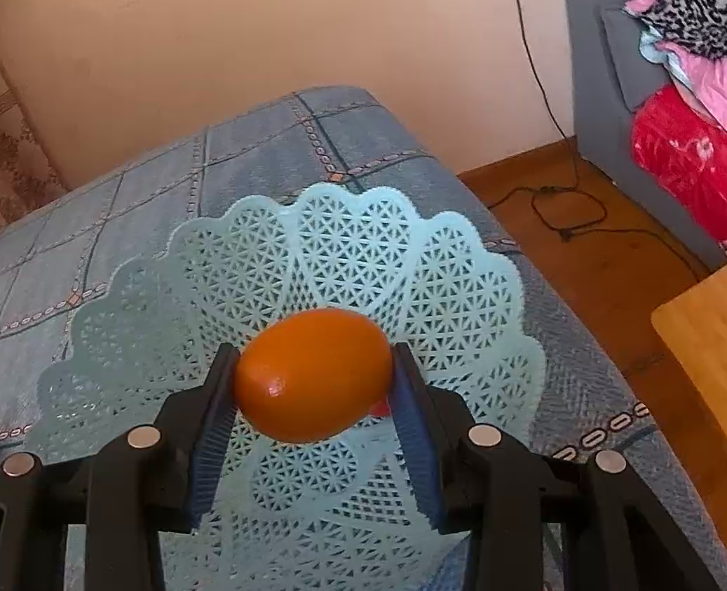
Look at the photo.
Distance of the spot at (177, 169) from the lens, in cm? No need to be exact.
about 44 cm

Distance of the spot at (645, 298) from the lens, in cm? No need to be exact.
about 100 cm

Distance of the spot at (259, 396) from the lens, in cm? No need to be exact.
about 10 cm

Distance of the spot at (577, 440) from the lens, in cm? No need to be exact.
about 16 cm

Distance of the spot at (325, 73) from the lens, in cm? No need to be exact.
about 108 cm

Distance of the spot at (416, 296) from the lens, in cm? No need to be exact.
about 20 cm

